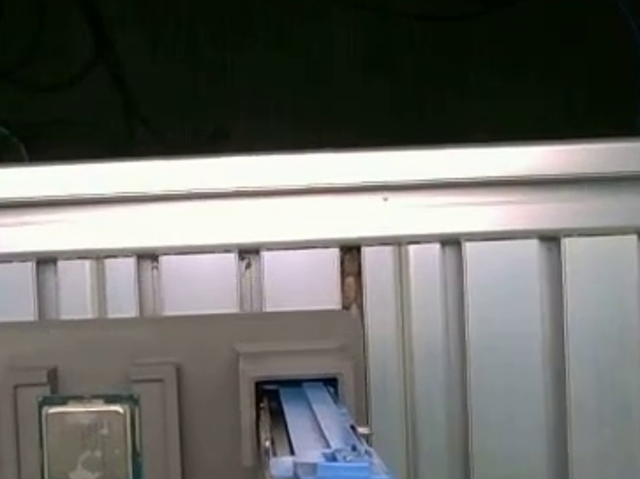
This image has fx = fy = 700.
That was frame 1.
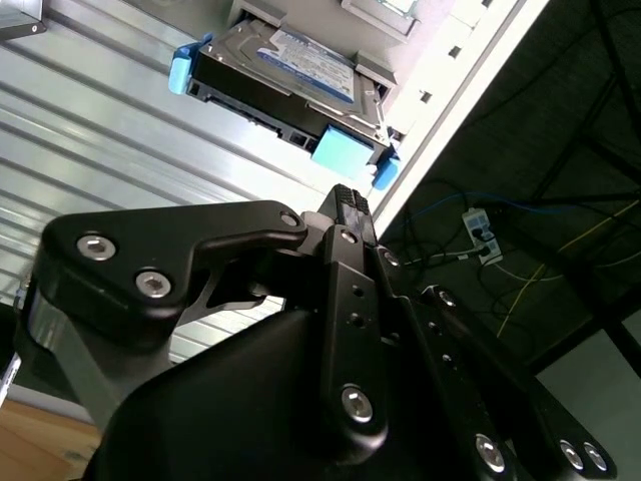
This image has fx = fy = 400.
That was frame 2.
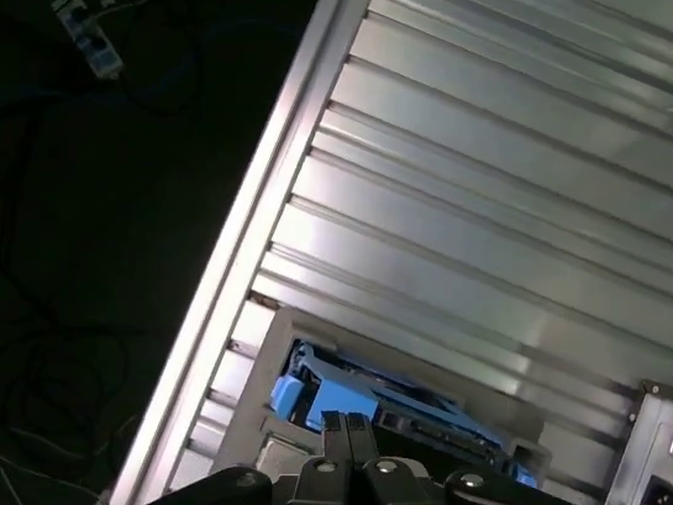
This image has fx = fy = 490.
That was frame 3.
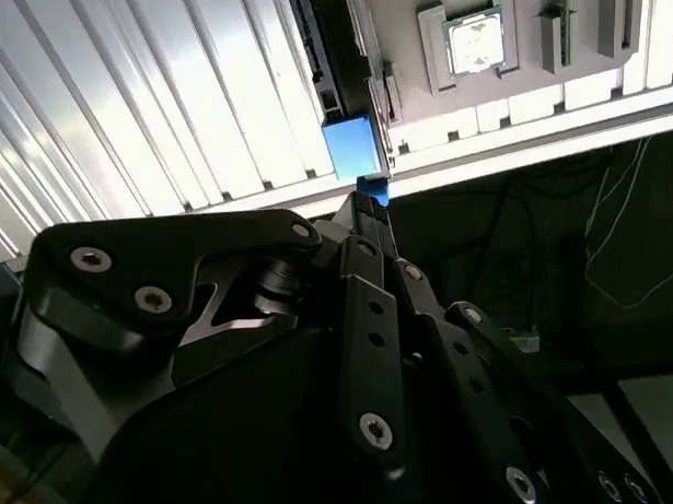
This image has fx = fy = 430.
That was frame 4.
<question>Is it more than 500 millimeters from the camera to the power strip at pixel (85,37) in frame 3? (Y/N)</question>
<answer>Y.</answer>
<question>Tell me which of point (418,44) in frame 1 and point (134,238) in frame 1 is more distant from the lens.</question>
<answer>Point (418,44) in frame 1.</answer>
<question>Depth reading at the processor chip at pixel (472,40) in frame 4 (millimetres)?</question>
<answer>Around 283 millimeters.</answer>
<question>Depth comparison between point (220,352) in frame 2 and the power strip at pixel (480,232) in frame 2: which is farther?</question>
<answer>The power strip at pixel (480,232) in frame 2.</answer>
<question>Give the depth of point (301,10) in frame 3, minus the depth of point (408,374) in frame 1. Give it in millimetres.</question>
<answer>945 millimeters.</answer>
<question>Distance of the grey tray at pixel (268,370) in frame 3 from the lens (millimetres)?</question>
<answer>Around 354 millimeters.</answer>
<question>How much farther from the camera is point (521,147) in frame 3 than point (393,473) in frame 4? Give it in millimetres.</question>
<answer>323 millimeters.</answer>
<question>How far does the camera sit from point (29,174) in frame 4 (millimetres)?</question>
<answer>Around 378 millimeters.</answer>
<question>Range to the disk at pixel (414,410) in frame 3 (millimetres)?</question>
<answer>Around 238 millimeters.</answer>
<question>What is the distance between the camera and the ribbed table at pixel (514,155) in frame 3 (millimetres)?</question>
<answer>Around 383 millimeters.</answer>
